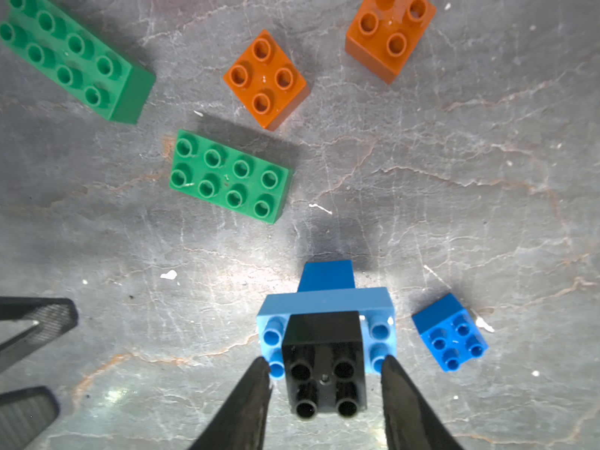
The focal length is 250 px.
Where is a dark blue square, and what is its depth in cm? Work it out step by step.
Location: (450, 336)
Opposite edges: (428, 348), (473, 320)
Size in the image = √((473 - 428)² + (348 - 320)²) = 53 px
Actual size ≈ 3.1 cm
Distance from the camera = focal length · actual size / size in the image = 250 · 3.1 / 53 = 14.6 cm
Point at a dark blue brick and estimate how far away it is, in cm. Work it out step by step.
Location: (325, 274)
Opposite edges: (301, 277), (353, 273)
Size in the image = √((353 - 301)² + (277 - 273)²) = 52 px
Actual size ≈ 3.1 cm
Distance from the camera = focal length · actual size / size in the image = 250 · 3.1 / 52 = 14.9 cm
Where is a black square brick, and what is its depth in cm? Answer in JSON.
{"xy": [325, 390], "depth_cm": 9.8}
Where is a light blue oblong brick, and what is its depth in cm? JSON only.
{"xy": [325, 304], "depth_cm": 12.0}
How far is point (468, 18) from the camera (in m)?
0.135
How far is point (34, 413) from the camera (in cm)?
9.2
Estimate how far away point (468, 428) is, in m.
0.195
